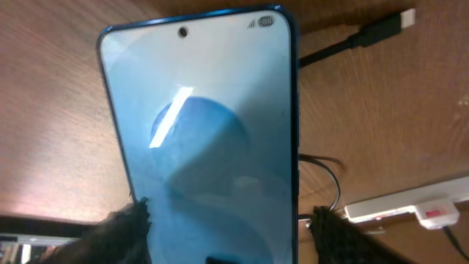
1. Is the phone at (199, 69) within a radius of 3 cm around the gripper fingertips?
no
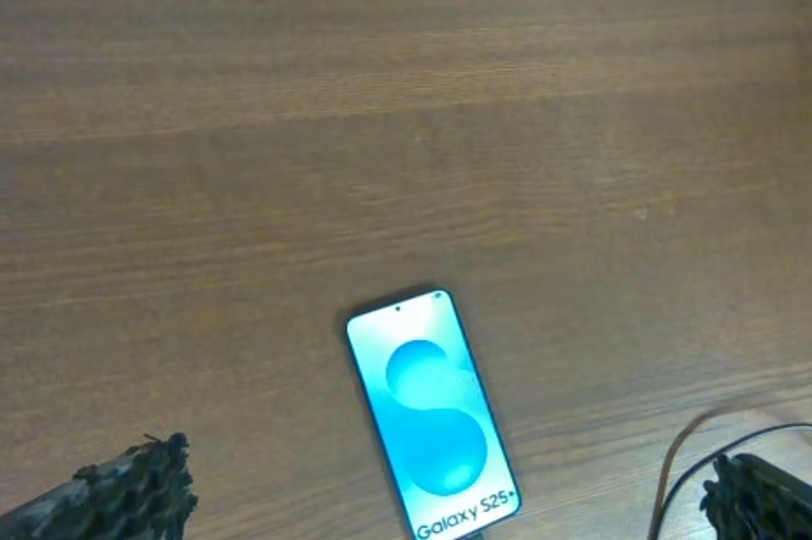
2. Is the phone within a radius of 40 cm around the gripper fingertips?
yes
